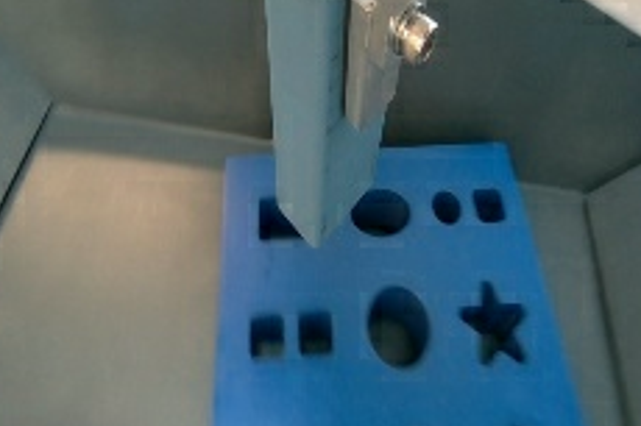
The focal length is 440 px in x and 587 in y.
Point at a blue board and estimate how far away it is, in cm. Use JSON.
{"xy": [335, 416], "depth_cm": 26.7}
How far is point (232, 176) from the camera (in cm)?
34.2
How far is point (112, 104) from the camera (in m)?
0.42
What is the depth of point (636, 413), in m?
0.30
